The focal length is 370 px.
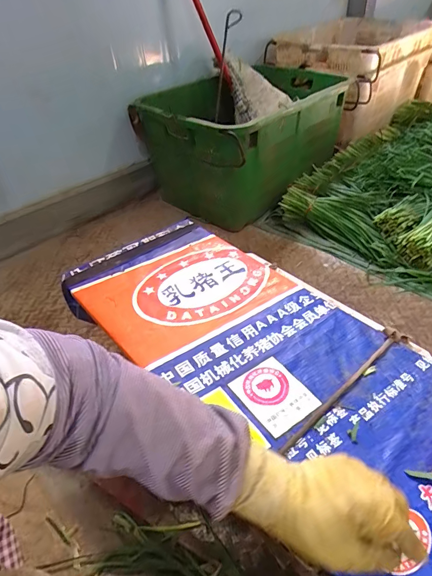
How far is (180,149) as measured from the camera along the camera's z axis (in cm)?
117.9

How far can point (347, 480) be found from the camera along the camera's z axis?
1.023ft

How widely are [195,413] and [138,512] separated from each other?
1.288ft

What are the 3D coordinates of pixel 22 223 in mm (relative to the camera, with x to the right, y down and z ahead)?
(-563, -189, 1066)

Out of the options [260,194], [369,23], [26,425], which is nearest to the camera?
[26,425]

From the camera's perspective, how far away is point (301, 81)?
1.457m

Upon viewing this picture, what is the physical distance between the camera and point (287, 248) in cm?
114.5

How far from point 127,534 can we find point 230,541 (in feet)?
0.538

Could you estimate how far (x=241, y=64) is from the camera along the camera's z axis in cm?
128.8

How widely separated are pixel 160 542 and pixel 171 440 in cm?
38.3

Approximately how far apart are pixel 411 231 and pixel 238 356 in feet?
2.341

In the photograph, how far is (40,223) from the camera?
3.742ft

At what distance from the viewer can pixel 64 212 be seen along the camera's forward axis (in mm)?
1201

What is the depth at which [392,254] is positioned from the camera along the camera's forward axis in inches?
40.33

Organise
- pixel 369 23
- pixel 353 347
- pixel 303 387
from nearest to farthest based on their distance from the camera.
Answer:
pixel 303 387 < pixel 353 347 < pixel 369 23

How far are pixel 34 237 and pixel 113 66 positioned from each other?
2.546ft

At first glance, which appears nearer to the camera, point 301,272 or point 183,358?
point 183,358

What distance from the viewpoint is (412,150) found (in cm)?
123.6

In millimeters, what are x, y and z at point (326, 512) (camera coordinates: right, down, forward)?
(88, 180, 295)

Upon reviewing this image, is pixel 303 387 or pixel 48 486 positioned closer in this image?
pixel 303 387

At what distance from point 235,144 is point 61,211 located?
0.605m

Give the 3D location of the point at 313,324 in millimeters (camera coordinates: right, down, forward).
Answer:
(156, 59, 591)

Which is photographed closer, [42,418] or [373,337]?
[42,418]
